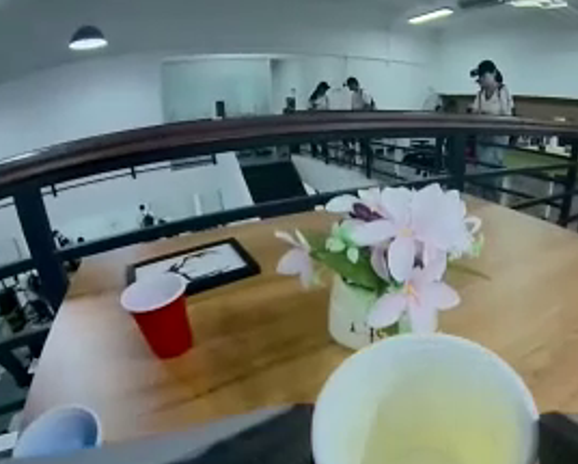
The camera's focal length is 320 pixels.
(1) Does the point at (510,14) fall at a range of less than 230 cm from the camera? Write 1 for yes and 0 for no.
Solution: 0
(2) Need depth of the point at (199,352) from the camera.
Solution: 39.0 cm
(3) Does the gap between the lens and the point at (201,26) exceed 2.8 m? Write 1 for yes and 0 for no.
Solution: 1
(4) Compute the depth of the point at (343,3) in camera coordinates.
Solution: 538.5 cm
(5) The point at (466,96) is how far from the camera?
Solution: 557.7 cm
